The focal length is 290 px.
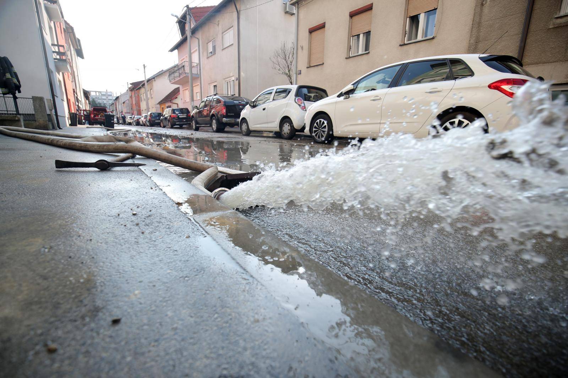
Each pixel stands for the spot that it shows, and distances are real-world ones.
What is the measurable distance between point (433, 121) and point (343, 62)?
8147 millimetres

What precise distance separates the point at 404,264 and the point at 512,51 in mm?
8873

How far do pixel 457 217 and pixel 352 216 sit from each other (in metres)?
0.80

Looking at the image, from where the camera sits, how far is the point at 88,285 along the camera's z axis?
98 cm

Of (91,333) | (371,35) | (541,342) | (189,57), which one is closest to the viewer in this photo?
(91,333)

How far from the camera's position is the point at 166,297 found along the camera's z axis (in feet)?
3.09

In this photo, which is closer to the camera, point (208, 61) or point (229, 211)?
point (229, 211)

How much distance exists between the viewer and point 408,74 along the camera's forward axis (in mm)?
5453

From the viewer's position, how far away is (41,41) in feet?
44.3

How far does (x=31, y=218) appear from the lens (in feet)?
5.15

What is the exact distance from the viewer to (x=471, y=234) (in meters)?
1.88

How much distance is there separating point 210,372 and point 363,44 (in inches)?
502

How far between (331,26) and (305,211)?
1242 cm

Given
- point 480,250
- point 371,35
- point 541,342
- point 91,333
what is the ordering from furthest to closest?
point 371,35 > point 480,250 > point 541,342 > point 91,333

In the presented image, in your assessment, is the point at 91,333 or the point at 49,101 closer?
the point at 91,333

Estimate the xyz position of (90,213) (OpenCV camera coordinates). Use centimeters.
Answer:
(-116, 15, 172)

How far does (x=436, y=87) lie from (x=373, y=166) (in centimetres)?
343

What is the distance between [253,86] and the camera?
2028 centimetres

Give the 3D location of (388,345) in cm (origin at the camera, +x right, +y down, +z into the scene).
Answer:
(30, 45, 81)

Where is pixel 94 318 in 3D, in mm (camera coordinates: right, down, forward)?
(-551, 377, 831)

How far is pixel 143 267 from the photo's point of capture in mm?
1127

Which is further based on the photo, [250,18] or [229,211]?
[250,18]

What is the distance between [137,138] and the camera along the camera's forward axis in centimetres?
990
